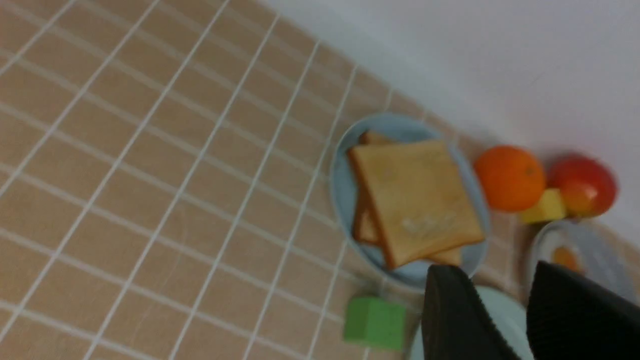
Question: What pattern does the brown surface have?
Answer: It has a grid of pale lines that divides it into brown rectangles, like tiles.

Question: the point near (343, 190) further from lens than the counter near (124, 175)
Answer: Yes.

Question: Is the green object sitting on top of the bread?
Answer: No, it's beside the plate.

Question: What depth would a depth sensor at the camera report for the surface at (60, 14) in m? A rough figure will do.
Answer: I'd estimate 0.39 m.

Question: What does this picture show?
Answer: A blurry view of a brown tiled surface with slices of bread on a plate, a green block, other dishes, round orange and red items that look like fruit, and dark gripper fingers at the bottom edge.

